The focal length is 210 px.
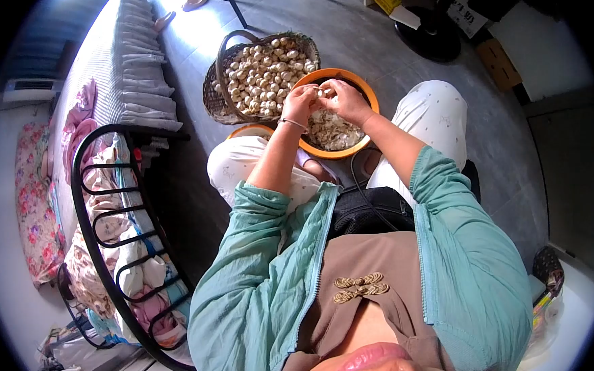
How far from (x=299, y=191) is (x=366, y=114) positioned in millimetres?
219

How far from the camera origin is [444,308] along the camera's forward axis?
0.419 ft

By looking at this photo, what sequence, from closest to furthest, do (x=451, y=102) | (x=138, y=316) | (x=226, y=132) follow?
(x=451, y=102)
(x=138, y=316)
(x=226, y=132)

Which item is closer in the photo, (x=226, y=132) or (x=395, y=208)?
(x=395, y=208)

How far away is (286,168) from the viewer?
0.412 meters

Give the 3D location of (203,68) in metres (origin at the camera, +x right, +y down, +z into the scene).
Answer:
(-0.520, -0.664, 0.943)

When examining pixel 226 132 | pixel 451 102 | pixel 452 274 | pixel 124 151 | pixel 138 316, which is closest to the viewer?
pixel 452 274

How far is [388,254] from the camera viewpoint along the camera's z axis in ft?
0.764

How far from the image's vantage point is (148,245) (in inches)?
19.55

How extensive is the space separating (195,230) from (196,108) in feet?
2.145

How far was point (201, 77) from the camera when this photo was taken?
0.946 metres

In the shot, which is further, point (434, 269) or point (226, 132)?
point (226, 132)

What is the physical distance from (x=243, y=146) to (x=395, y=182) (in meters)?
0.346

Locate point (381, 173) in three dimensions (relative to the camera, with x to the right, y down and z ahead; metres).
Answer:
(0.190, -0.028, 0.440)

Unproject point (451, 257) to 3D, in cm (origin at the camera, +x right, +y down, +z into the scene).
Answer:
(16.2, 7.3, 16.3)

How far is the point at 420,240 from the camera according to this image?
216mm

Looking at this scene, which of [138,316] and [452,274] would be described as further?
[138,316]

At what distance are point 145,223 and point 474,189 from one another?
36.68 inches

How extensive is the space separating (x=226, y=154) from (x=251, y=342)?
37.9 cm

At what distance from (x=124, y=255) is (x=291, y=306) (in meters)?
0.553

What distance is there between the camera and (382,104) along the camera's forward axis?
810mm

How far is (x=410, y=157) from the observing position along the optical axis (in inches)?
13.41

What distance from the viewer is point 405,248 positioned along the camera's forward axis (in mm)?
226
